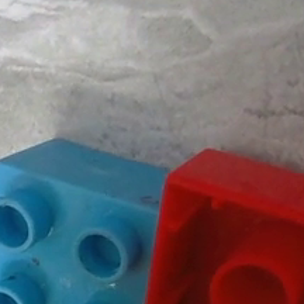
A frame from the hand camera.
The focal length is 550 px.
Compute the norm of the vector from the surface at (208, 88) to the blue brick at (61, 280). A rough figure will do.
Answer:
4 centimetres
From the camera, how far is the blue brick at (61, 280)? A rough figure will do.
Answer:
9 centimetres
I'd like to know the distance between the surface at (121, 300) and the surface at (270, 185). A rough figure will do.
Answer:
3 centimetres
